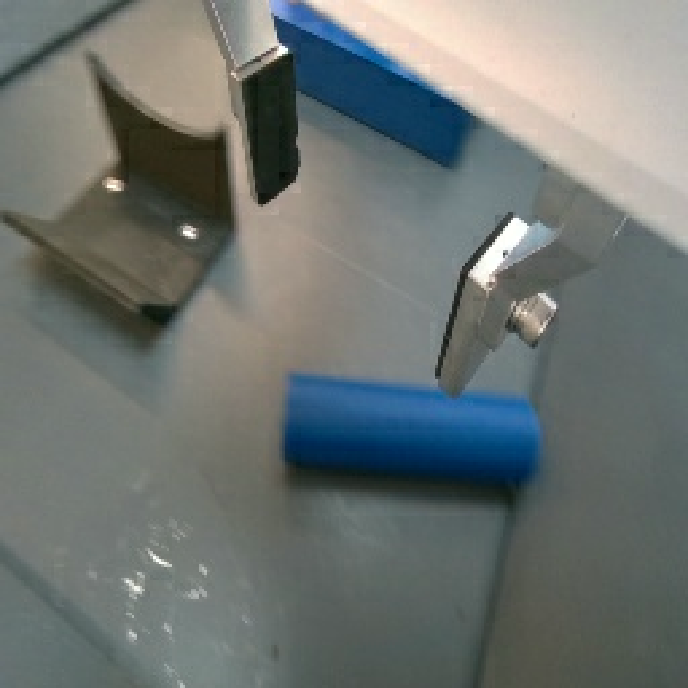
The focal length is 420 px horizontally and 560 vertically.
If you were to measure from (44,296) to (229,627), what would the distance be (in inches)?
8.70

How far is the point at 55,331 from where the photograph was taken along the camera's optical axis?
0.288 meters

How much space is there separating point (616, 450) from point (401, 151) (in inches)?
10.75

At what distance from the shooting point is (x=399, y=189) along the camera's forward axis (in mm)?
385

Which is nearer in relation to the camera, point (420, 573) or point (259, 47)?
point (259, 47)

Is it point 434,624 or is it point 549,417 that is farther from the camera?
point 549,417

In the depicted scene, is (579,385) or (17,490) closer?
(17,490)

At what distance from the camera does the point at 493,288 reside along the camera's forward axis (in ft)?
0.339

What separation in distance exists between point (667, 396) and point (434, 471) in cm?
13.2

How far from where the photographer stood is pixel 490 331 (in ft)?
0.362

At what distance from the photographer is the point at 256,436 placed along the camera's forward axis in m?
0.269

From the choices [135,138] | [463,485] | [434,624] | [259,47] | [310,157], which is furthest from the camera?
[310,157]

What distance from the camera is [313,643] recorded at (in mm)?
222

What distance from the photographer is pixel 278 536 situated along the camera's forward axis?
24.4 centimetres

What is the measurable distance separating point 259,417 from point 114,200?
18.9cm

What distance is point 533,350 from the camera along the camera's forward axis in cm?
31.9

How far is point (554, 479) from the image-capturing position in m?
0.249

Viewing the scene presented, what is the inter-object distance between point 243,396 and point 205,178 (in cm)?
13.2

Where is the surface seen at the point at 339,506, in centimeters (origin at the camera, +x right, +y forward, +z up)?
(0.2, 25.5, -7.4)

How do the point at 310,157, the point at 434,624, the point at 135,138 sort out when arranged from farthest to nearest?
the point at 310,157 → the point at 135,138 → the point at 434,624

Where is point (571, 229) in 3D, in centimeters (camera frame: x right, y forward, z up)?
(4.7, 8.3, 1.7)

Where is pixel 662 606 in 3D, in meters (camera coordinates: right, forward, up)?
(0.142, 0.181, -0.086)

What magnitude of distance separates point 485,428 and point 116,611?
21.6 centimetres
